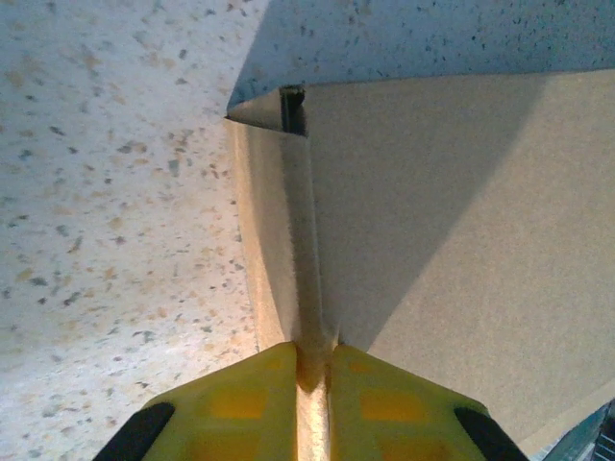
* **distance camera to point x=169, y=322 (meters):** 0.106
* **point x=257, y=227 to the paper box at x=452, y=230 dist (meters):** 0.053
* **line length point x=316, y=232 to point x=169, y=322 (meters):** 0.054
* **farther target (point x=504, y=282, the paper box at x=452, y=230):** point x=504, y=282
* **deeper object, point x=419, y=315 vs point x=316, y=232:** point x=419, y=315
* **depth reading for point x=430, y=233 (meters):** 0.098
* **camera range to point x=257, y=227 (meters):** 0.098
